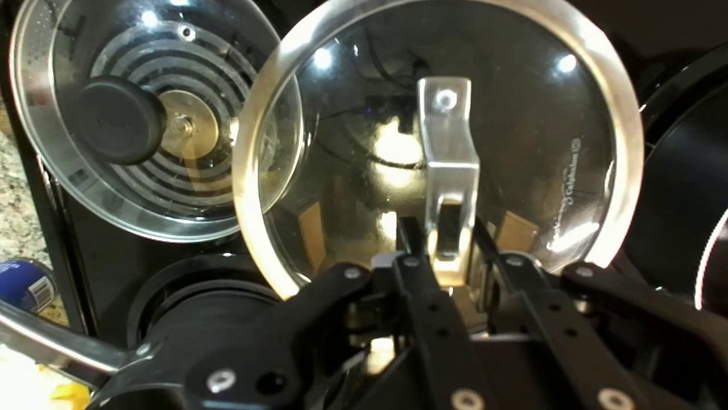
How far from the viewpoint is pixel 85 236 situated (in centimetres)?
37.9

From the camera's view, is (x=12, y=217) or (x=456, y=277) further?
(x=12, y=217)

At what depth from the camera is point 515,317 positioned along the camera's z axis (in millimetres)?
108

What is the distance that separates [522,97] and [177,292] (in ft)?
1.115

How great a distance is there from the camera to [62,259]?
377mm

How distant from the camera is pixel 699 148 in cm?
27.9

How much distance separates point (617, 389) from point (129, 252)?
16.03 inches

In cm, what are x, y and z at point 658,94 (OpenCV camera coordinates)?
(21.2, -8.1, 30.2)

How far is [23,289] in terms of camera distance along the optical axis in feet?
1.390

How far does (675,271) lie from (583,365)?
0.266 metres

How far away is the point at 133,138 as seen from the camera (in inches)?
9.72

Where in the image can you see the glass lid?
(522,148)

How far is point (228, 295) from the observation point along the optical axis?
366mm

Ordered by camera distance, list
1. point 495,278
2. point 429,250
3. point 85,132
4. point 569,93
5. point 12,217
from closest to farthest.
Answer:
point 495,278 → point 429,250 → point 569,93 → point 85,132 → point 12,217

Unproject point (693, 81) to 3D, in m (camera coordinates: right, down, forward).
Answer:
(0.233, -0.088, 0.297)

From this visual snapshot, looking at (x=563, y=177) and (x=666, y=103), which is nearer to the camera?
(x=563, y=177)

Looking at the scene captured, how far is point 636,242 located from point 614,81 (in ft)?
0.678

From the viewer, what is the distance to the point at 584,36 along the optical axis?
0.169m
